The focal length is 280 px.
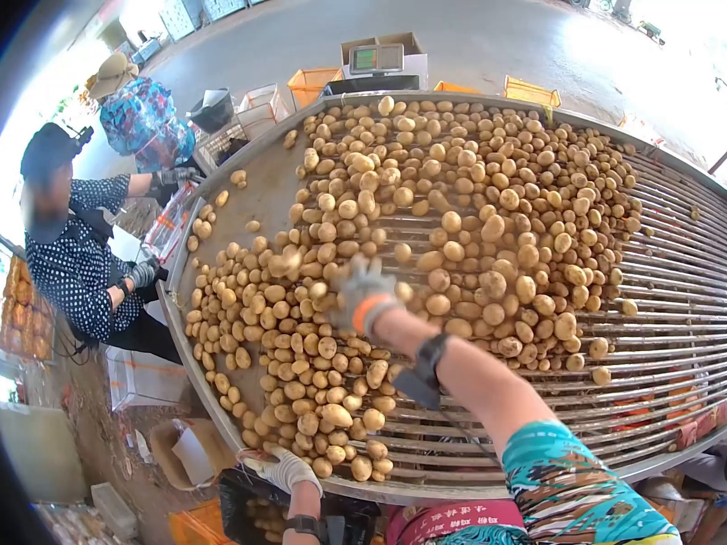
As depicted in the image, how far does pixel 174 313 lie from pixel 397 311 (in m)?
0.635

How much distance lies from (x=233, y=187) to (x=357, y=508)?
0.967m

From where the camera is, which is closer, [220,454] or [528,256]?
[528,256]

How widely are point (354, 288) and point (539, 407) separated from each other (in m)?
0.344

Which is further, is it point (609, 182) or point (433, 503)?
point (609, 182)

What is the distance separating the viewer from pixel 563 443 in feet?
0.511

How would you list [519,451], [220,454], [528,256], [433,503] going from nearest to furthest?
[519,451], [433,503], [528,256], [220,454]

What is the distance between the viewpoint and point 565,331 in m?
0.399

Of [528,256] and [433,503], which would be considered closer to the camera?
[433,503]

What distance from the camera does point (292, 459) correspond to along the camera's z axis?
416mm

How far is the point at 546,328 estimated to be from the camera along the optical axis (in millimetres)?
425

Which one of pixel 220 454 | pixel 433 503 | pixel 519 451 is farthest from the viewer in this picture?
pixel 220 454

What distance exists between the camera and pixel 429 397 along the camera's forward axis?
1.080ft

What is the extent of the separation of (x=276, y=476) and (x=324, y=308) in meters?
0.341

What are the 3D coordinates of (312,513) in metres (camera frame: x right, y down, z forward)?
(-0.097, 0.374, 0.313)

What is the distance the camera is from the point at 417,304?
1.667 feet

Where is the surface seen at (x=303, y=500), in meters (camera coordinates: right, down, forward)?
(-0.112, 0.366, 0.335)

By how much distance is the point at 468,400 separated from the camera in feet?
0.928

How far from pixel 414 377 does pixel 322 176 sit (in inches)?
21.83

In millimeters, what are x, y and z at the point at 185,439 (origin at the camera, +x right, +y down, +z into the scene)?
(-1010, 865, 1085)

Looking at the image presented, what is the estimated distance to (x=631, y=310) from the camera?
39.5 centimetres

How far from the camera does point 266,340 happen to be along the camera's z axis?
1.793 feet

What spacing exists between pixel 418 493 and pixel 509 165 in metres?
0.722
